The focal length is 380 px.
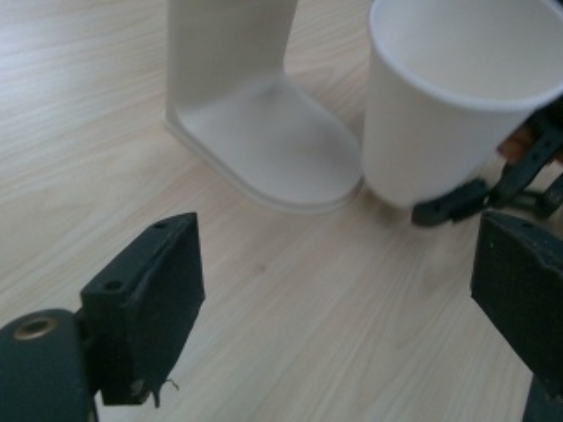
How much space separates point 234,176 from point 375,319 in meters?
0.116

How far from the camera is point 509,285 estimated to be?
0.271ft

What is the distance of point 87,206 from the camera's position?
0.679 feet

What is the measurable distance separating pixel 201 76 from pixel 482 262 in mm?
200

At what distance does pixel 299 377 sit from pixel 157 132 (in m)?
0.171

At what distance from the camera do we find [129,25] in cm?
31.5

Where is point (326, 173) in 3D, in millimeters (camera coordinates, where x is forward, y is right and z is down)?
(250, 30, -25)

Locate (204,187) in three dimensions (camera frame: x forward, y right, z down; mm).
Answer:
(233, -46, -14)

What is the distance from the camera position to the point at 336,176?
0.251 metres

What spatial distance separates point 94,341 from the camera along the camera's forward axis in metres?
0.059

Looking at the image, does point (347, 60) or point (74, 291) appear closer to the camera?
point (74, 291)

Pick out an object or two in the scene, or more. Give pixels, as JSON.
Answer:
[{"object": "white paper cup", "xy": [458, 97]}]

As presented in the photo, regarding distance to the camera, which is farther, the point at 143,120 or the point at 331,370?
the point at 143,120

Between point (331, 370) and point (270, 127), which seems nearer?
point (331, 370)

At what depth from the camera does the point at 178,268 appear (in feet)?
0.254

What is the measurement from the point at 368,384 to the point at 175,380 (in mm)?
89

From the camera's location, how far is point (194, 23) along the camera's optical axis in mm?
208

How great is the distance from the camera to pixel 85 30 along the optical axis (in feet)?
0.972
